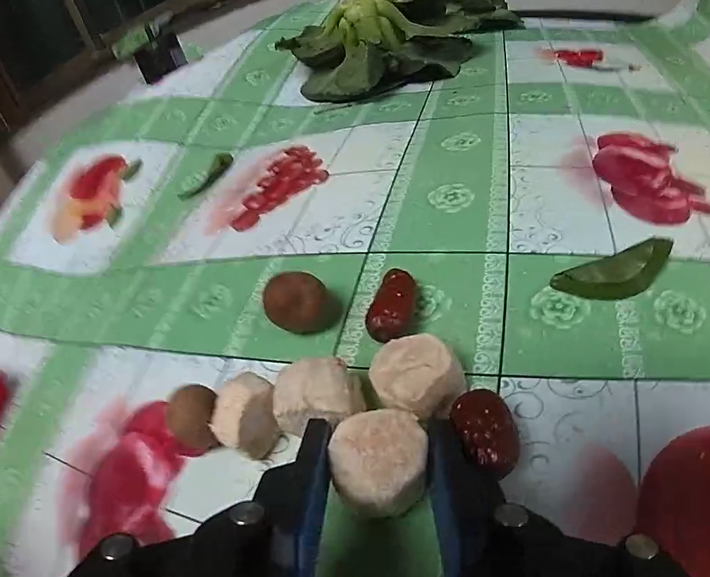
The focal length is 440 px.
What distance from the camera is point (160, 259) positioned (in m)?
0.248

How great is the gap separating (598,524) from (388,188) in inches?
7.23

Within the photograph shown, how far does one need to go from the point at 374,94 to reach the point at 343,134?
7.3cm

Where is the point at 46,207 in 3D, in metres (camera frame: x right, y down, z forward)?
(-0.283, -0.081, 0.321)

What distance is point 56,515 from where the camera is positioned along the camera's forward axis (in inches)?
5.50

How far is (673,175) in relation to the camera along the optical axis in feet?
0.590

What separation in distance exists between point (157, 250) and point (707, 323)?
0.292 meters

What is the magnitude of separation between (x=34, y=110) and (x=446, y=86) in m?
1.858

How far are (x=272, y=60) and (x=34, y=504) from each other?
41.4cm

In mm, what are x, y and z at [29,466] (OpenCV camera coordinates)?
(-171, 87, 164)

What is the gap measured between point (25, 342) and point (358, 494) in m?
0.281

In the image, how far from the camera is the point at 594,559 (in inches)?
2.46

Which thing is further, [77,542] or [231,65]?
[231,65]

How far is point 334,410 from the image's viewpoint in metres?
0.119

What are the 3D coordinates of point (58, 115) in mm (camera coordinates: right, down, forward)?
(-1205, -727, 1362)

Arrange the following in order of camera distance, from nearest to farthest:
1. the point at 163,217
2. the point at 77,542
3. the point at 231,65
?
the point at 77,542, the point at 163,217, the point at 231,65

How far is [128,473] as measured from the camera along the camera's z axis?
14.7 centimetres

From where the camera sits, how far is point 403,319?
148 millimetres

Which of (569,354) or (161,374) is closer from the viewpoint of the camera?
(569,354)

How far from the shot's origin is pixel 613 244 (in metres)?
0.159

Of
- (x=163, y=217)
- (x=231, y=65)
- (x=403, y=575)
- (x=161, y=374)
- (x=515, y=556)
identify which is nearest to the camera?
(x=515, y=556)

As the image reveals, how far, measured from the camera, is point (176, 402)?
141 mm

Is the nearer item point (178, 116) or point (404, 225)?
point (404, 225)
